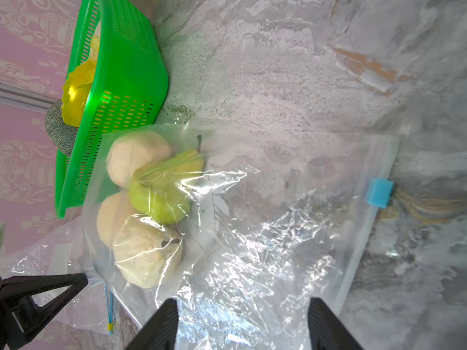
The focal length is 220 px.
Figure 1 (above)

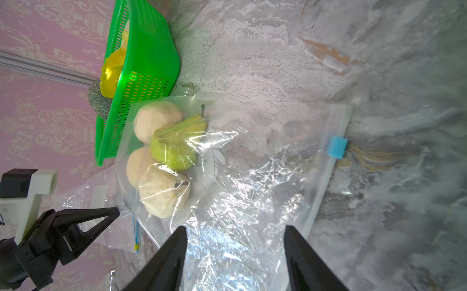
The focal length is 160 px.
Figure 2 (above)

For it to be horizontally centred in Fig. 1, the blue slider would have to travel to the left.
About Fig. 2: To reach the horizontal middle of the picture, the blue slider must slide left.
